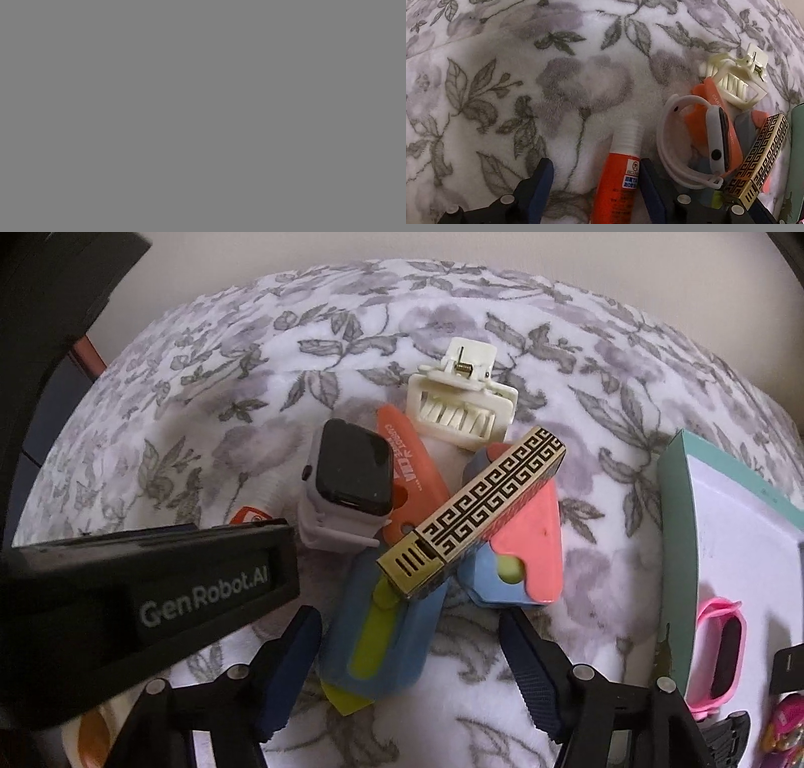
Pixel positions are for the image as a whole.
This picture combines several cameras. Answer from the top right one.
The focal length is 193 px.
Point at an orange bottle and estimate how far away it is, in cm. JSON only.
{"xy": [617, 195], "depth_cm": 10.1}
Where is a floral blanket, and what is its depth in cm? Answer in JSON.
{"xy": [500, 54], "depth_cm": 13.9}
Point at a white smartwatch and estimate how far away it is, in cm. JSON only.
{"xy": [716, 139], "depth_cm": 8.3}
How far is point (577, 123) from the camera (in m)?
0.131
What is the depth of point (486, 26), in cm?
14.9
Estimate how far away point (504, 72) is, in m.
0.137
